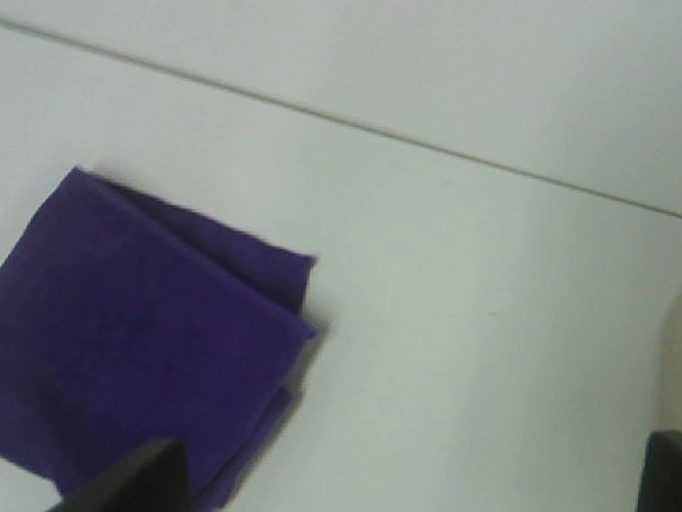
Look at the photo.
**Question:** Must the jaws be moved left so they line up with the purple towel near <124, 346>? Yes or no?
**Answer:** Yes.

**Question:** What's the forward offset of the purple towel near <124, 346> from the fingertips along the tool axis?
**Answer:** 0.23 meters.

